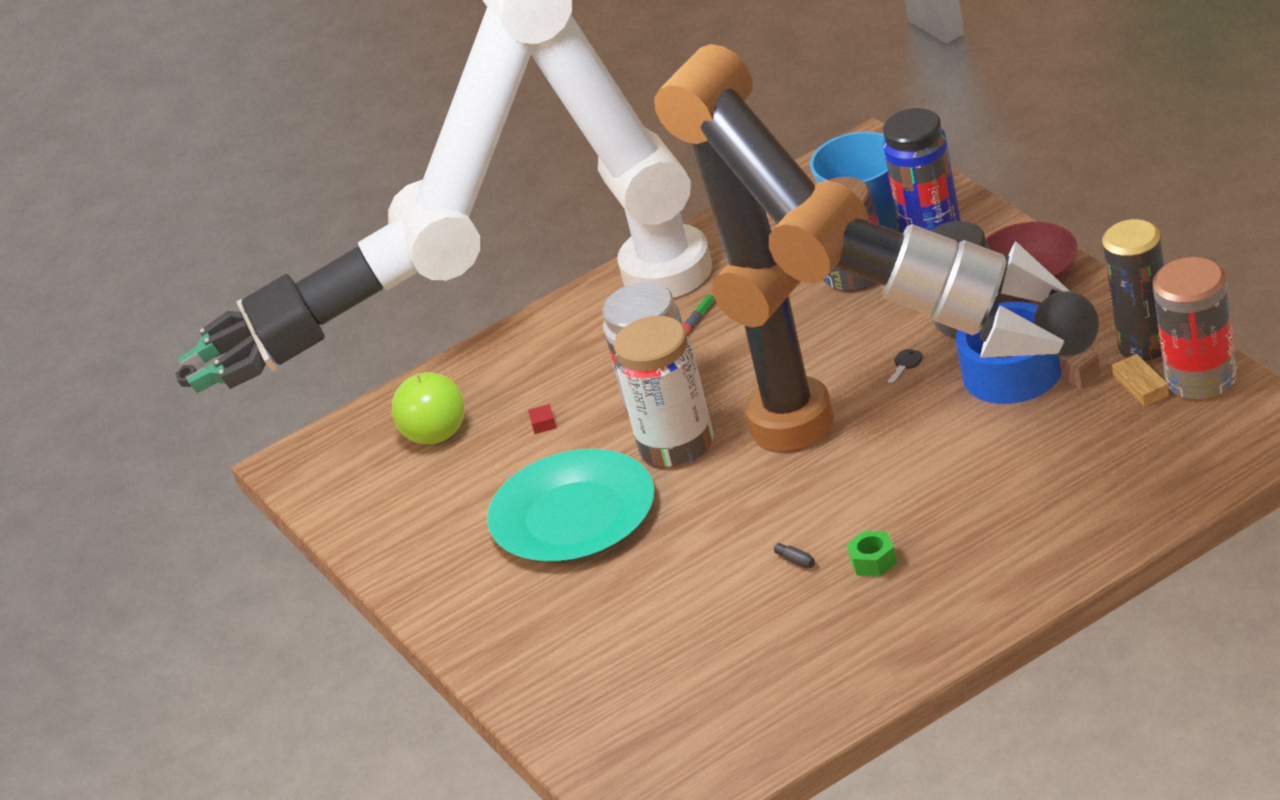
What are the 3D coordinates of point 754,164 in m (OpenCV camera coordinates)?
(0.099, -0.204, 2.894)

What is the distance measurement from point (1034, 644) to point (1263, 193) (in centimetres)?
209.9

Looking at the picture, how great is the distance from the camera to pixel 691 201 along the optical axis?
5.130 meters

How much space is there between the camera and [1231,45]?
16.948 feet

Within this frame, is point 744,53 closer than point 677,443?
No

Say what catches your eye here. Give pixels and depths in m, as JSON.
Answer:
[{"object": "ball", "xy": [1069, 321], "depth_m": 2.854}, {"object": "can", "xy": [1195, 328], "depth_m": 3.031}]

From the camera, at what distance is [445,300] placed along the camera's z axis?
505.6 cm

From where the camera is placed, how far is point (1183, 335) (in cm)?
303.9

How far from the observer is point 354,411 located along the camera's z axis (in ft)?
10.955

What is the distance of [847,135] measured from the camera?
3.398 m

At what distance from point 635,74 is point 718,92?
8.318 ft

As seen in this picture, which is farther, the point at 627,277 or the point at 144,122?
the point at 144,122

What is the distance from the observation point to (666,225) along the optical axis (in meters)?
3.348

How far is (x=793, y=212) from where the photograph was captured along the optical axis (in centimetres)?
286.0

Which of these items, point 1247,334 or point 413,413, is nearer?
point 413,413

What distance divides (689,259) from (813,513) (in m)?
0.399

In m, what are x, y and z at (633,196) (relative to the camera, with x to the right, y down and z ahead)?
(-0.006, -0.201, 3.300)

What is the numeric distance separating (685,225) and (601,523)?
0.427 metres
